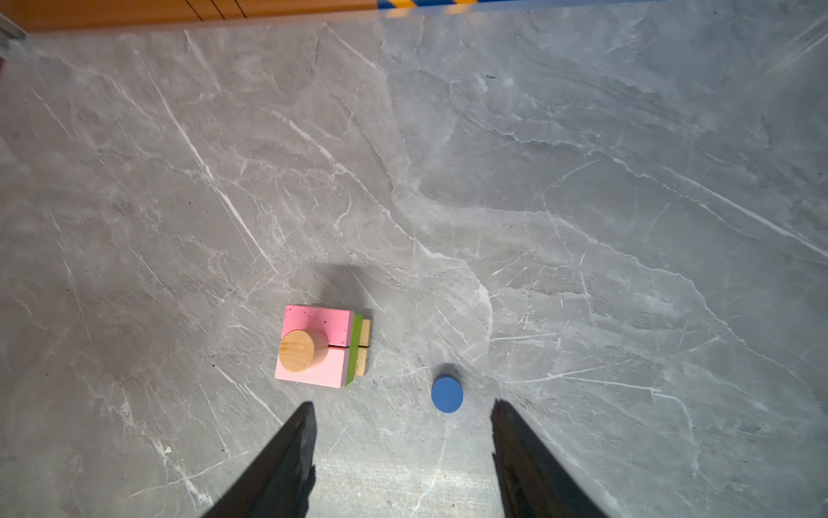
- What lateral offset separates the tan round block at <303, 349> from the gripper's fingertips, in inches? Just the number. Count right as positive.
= -3.0
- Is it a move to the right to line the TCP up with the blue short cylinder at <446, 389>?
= Yes.
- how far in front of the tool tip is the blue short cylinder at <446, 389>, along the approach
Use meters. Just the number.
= 0.129
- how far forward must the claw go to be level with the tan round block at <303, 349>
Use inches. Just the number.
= 4.2
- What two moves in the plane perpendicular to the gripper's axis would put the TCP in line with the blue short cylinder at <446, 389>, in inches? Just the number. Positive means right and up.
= [1.7, -5.7]
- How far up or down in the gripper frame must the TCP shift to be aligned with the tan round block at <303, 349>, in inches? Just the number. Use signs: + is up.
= -3.0
